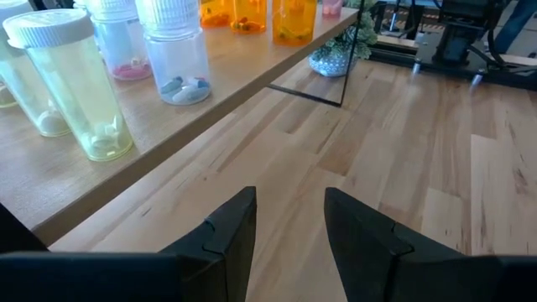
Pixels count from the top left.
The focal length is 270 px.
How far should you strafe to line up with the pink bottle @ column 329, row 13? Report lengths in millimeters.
right by 62 millimeters

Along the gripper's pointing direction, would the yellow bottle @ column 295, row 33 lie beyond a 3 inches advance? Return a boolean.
true

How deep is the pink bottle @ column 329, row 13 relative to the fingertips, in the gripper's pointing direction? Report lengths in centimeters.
approximately 27.8 centimeters

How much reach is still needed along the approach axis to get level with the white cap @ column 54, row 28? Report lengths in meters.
approximately 0.005 meters

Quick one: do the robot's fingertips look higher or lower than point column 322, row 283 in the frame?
higher

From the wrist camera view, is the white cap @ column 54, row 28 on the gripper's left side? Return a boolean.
true

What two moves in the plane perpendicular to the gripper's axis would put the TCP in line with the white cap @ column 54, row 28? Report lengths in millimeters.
left by 84 millimeters, up by 64 millimeters

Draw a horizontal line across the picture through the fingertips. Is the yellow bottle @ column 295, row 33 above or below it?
above

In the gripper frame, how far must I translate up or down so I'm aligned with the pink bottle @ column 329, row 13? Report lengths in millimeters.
up by 105 millimeters

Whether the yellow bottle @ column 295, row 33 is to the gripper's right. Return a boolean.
true

